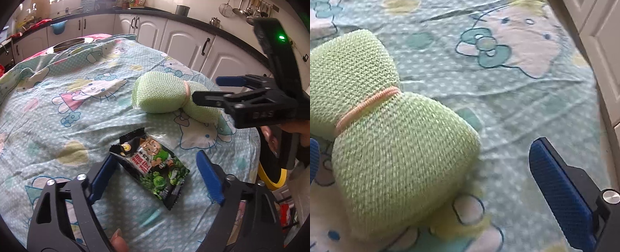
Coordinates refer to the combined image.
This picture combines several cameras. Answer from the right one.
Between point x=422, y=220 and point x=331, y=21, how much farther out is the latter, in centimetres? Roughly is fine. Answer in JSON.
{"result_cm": 5}

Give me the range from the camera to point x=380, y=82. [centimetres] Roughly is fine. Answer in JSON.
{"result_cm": 14}

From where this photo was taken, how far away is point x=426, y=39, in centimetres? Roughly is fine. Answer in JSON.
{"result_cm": 20}

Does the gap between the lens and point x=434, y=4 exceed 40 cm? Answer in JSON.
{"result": false}

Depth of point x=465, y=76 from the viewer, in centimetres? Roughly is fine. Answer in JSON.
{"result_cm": 19}

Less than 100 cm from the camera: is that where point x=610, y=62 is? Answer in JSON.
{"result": true}

